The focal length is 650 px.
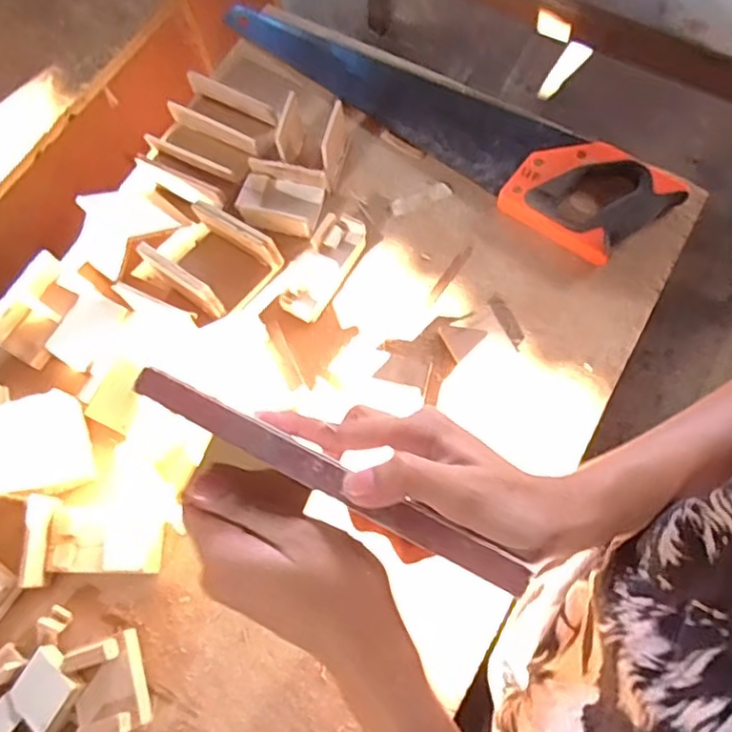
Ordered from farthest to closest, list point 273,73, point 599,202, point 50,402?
point 273,73 → point 599,202 → point 50,402

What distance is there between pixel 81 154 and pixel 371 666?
75.7 centimetres

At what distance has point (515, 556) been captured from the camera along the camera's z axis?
0.281m

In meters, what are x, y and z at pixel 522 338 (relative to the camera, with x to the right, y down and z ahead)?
(0.145, -0.025, 0.603)

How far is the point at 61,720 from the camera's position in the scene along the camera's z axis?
1.694 feet

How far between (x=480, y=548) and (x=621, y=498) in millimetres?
76

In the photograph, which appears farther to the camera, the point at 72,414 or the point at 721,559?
the point at 72,414

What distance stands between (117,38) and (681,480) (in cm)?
71.2

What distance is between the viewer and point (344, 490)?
27.7cm

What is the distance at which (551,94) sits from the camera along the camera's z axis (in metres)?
1.608

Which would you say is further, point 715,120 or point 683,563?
point 715,120

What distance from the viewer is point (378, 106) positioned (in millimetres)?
689

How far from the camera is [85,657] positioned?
50.5cm

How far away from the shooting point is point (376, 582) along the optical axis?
0.280 m

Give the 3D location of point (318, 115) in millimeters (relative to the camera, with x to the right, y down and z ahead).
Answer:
(-50, -266, 694)

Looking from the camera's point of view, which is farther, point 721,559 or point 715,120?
point 715,120

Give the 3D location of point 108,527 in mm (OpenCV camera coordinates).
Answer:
(-220, 138, 557)

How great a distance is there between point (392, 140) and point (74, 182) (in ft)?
1.362

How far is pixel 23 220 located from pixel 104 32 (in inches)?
9.38

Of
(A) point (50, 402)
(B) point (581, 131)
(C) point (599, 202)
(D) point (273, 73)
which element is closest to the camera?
(A) point (50, 402)

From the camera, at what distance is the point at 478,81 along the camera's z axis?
172.7 centimetres

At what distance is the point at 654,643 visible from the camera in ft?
0.818

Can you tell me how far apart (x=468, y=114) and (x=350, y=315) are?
25.4 cm
